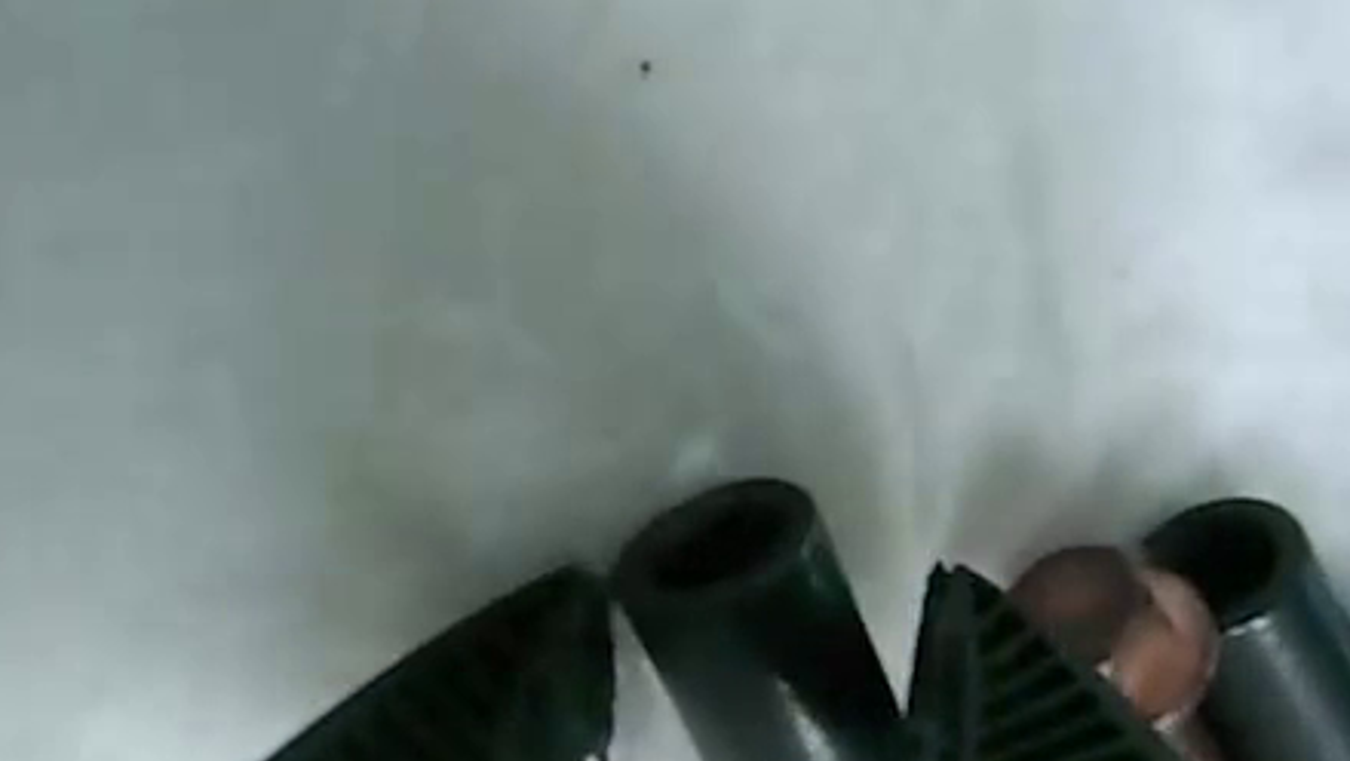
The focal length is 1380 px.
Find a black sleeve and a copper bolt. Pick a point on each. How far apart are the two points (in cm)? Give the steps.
Black sleeve: pixel (777, 682), depth ~ 12.2 cm
Copper bolt: pixel (1115, 633), depth ~ 14.0 cm
Difference in the image plane ~ 3.5 cm
Depth difference = 14.0 - 12.2 = 1.8 cm
Distance = sqrt(difference in the image plane**2 + depth difference**2) = sqrt(3.5**2 + 1.8**2) = 3.9 cm
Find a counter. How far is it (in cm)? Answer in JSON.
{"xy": [305, 102], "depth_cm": 10.6}
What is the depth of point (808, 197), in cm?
12.5
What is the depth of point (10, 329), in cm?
10.3
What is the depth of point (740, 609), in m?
0.12
